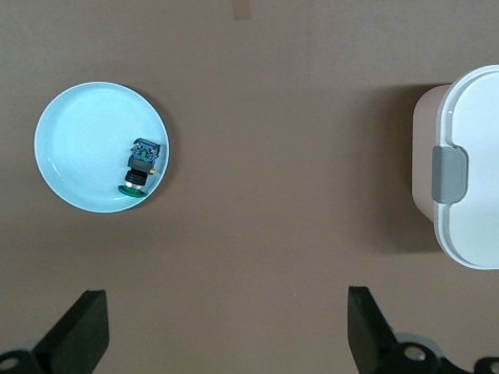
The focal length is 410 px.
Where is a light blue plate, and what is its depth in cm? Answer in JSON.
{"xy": [88, 129], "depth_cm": 57.4}
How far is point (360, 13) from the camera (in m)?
0.567
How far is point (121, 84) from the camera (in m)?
0.570
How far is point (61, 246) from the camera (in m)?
0.598
